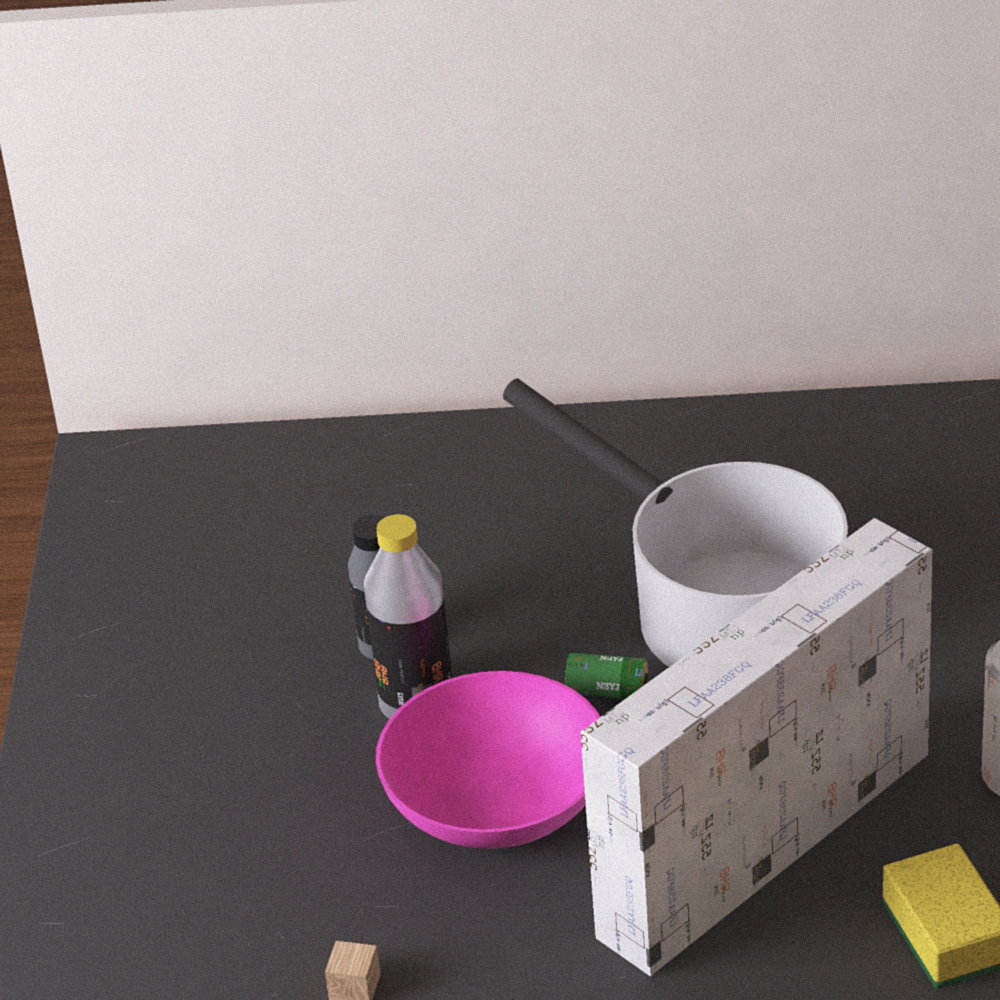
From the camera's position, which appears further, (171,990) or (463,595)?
(463,595)

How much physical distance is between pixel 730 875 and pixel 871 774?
156mm

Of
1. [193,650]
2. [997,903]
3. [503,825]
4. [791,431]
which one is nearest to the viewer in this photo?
[997,903]

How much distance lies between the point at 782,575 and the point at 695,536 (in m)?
0.08

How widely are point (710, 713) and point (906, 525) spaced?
52.0 cm

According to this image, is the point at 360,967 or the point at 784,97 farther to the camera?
the point at 784,97

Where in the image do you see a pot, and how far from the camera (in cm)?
(704, 531), 256.2 cm

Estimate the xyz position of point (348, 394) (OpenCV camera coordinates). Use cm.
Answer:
(-13.8, -9.6, 282.1)

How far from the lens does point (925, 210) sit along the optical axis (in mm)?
2697

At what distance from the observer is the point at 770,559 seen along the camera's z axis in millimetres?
2570

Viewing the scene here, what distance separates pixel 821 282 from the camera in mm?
2745

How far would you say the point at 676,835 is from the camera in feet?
7.11

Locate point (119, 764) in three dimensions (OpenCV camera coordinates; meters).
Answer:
(-0.299, 0.208, 2.438)

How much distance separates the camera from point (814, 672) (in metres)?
2.21

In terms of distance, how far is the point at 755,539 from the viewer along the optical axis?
101.18 inches

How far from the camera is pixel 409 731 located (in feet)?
7.85

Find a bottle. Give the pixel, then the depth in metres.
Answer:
[405,616], 2.379 metres

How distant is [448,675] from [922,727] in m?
0.37

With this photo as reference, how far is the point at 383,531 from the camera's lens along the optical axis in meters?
2.36
